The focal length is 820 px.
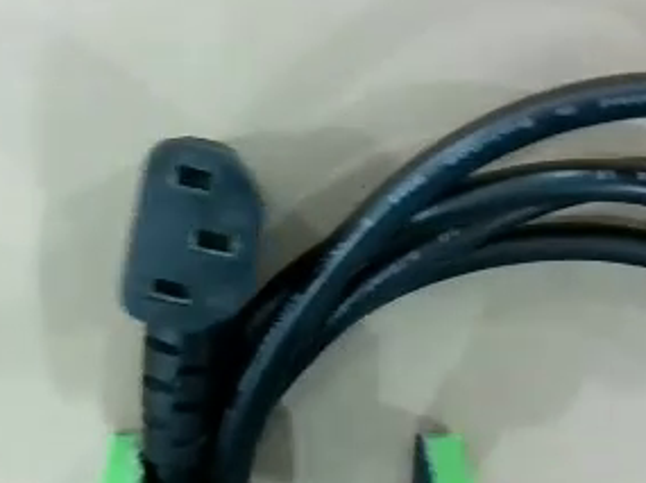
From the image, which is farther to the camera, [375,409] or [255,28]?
[375,409]

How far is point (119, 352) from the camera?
14.0cm

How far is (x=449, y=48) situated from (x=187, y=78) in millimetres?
42

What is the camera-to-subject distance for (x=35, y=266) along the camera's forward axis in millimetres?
135

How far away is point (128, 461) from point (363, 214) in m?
0.057

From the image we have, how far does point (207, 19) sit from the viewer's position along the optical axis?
12.5 centimetres

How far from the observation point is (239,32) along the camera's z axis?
0.126 m

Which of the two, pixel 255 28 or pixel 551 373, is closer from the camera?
pixel 255 28

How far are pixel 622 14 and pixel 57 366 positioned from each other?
4.56 inches

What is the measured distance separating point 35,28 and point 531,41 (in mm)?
80

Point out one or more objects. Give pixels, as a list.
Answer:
- strapped cable (597, 243)

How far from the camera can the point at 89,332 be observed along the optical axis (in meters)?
0.139

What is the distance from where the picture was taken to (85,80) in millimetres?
127

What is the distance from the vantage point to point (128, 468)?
12.9cm

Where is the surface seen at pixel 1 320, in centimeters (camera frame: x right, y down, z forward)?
(-5.7, 1.4, 13.7)

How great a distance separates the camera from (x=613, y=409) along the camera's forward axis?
15.0 cm

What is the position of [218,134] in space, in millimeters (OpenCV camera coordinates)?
(-17, -17, 131)
